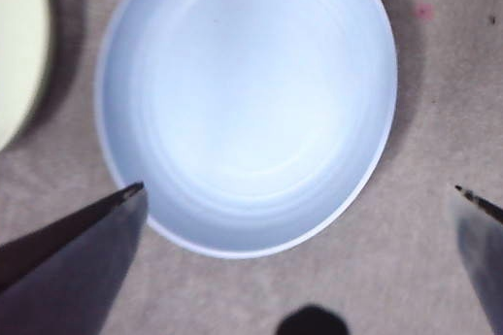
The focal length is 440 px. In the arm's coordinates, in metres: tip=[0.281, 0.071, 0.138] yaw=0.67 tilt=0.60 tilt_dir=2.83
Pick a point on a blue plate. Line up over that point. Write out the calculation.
Blue plate: at (246, 84)
Going straight down, the gripper lands at: (383, 180)
Gap right in the image ≈ -0.088 m
Gap up in the image ≈ 0.060 m
Image right, in the arm's axes = (cos(yaw), sin(yaw)) = (cos(0.67), sin(0.67)) = (0.784, 0.621)
Image up, in the arm's axes = (-sin(yaw), cos(yaw)) = (-0.621, 0.784)
Move = gap right × image right + gap up × image up = -0.088 × (0.784, 0.621) + 0.060 × (-0.621, 0.784) = (-0.106, -0.008) m
Goal = tip + move = (0.281, 0.071) + (-0.106, -0.008) = (0.175, 0.063) m
Length of the move = √((-0.106)² + (-0.008)²) = 0.106 m
Lined up already (within 0.02 m)? 0.106 ≥ 0.02, so no
